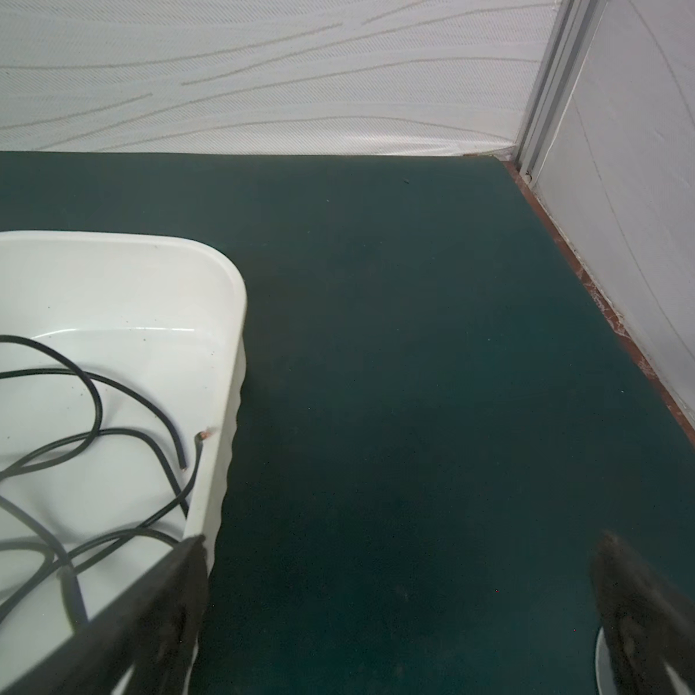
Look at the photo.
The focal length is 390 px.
- Sideways adjustment for the white tub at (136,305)? Answer in inches. Answer in a sentence.
- Taken left-right from the claw, the white tub is located 6.7 inches to the left.
- what is distance of the white tub to the camera
Answer in inches. Answer in a sentence.
- The white tub has a depth from the camera of 10.0 inches.
